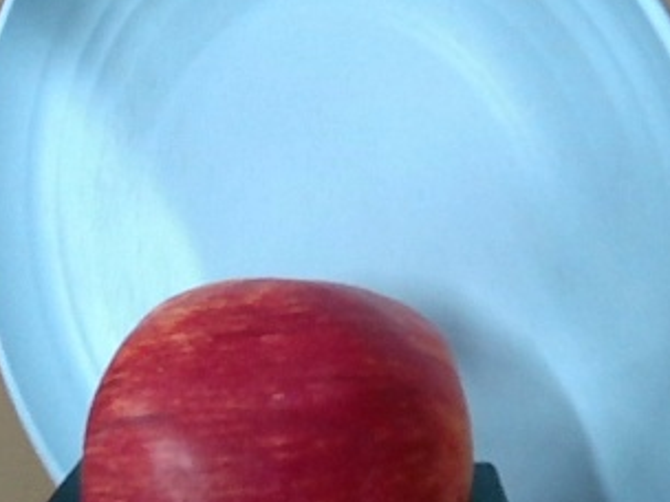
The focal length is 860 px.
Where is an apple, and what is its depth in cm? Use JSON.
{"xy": [281, 463], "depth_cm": 12.1}
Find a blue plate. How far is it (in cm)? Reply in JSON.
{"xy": [320, 36], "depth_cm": 19.9}
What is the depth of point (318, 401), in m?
0.126
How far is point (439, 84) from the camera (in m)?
0.185
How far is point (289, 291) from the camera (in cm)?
14.3
